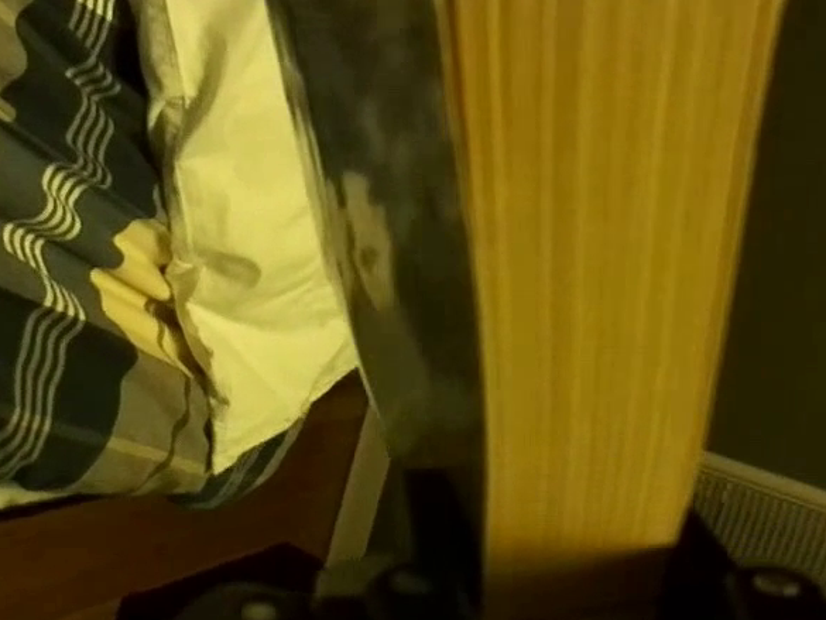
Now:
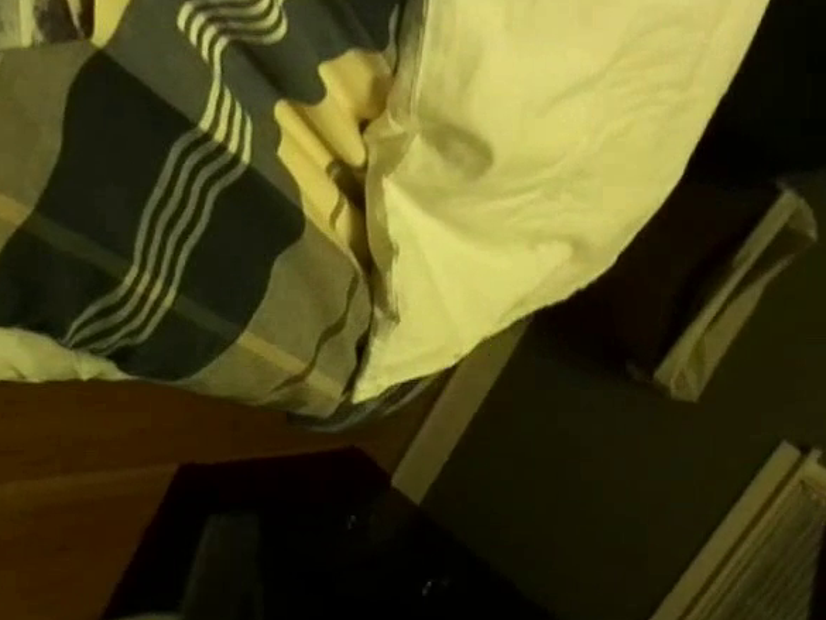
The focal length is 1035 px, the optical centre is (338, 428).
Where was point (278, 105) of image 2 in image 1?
[93, 273]
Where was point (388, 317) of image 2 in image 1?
[221, 402]
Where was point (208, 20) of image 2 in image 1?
[25, 232]
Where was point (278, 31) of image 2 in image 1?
[75, 228]
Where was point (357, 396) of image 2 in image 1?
[216, 468]
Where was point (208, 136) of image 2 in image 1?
[51, 309]
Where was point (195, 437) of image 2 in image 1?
[127, 568]
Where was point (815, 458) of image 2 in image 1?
hidden
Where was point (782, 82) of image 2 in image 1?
hidden
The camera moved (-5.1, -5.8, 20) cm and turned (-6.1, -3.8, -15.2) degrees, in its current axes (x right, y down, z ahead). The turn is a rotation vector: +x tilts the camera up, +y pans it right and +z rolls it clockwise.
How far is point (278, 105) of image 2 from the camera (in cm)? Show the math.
Match in image 1: (93, 273)
Lens distortion: small
Corrected for the turn = (93, 273) rotated by (6.1, 3.8, 15.2) degrees = (223, 111)
Parallax in x = 223 - 278 = -55 px
Pixels from centre = 223 - 338 = -115 px
Depth = (focal length × move right - pixels from centre × move ahead) / parallax = (1035 × (-5.1) - (-115) × 20) / (-55) = (-5278.5 - (-2300)) / (-55) = -2978.5 / (-55) = 54.2 cm
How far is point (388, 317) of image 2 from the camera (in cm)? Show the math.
Match in image 1: (221, 402)
Lens distortion: small
Corrected for the turn = (221, 402) rotated by (6.1, 3.8, 15.2) degrees = (314, 272)
Parallax in x = 314 - 388 = -74 px
Pixels from centre = 314 - 338 = -24 px
Depth = (focal length × move right - pixels from centre × move ahead) / parallax = (1035 × (-5.1) - (-24) × 20) / (-74) = (-5278.5 - (-480)) / (-74) = -4798.5 / (-74) = 64.8 cm
